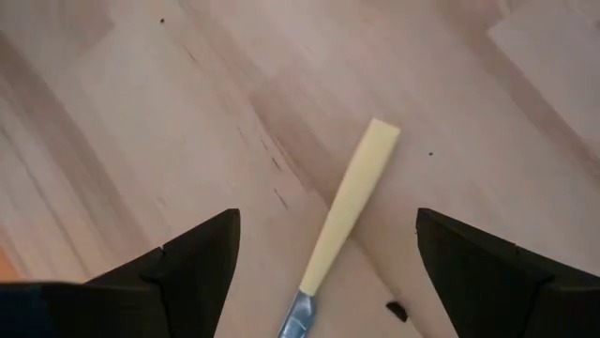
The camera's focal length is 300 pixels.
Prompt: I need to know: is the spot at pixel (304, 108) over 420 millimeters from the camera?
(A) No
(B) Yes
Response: (A)

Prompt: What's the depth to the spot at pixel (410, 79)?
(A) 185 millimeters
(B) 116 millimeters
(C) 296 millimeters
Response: (A)

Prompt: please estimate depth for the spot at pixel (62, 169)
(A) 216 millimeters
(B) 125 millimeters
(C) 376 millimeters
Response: (A)

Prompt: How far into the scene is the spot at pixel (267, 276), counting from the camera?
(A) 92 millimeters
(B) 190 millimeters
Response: (B)

